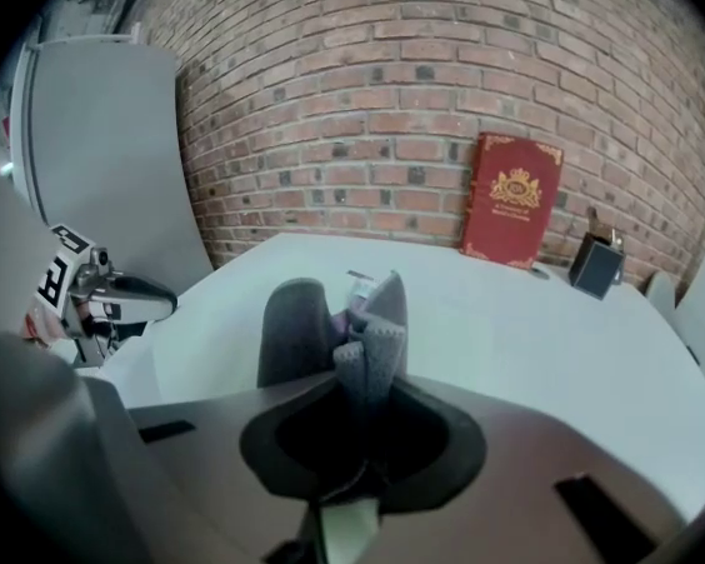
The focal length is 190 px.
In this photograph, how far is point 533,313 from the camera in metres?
0.234

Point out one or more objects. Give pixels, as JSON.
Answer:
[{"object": "cloth", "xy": [343, 325]}]

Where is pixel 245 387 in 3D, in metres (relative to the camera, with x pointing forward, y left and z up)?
(0.191, 0.126, -0.121)

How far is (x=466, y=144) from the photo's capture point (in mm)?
312

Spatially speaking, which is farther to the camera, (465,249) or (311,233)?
(311,233)

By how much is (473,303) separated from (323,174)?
0.464 meters

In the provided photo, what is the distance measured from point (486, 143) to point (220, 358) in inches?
22.81

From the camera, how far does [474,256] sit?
0.392 meters

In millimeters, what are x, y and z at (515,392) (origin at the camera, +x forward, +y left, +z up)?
(148, -179, -126)

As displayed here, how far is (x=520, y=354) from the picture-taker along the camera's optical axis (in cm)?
18.3

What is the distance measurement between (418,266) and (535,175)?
31.4 cm

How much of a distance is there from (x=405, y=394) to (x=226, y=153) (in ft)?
2.560

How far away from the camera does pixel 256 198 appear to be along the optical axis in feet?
1.839

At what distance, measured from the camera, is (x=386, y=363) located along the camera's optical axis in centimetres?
8.5

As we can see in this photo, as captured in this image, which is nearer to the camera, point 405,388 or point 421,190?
point 405,388

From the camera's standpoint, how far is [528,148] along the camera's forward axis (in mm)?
221

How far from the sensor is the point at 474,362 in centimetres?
19.1

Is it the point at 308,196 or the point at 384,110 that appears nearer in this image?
the point at 384,110
